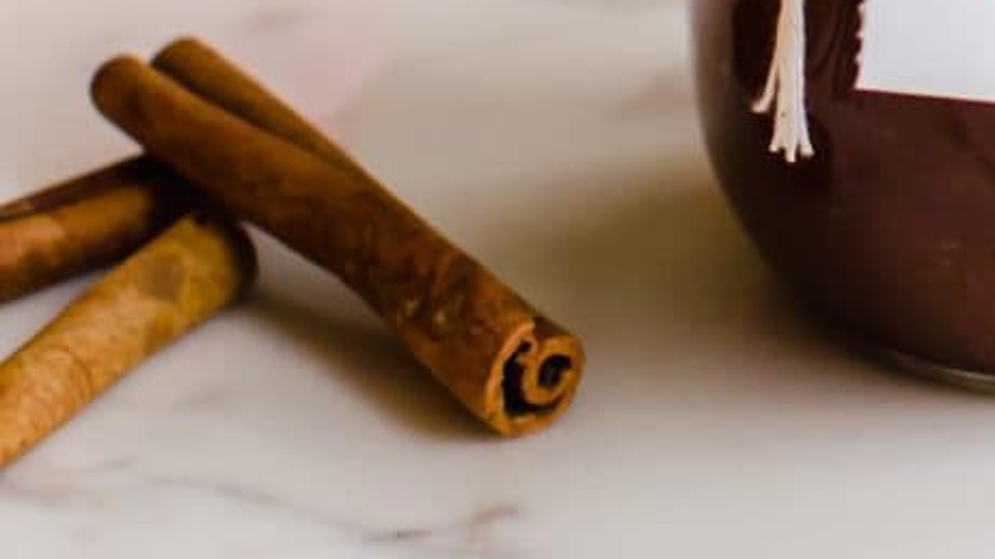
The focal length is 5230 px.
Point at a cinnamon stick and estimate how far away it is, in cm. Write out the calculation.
Position in the image: (346, 232)
Opposite edges: (121, 59), (562, 402)
Apparent size = √((562 − 121)² + (402 − 59)²) = 559 px
True size ≈ 5.7 cm
Distance from the camera = focal length × true size ÷ apparent size = 5230 × 5.7 ÷ 559 = 53.3 cm
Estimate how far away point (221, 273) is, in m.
0.54
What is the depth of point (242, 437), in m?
0.52
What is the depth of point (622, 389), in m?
0.52
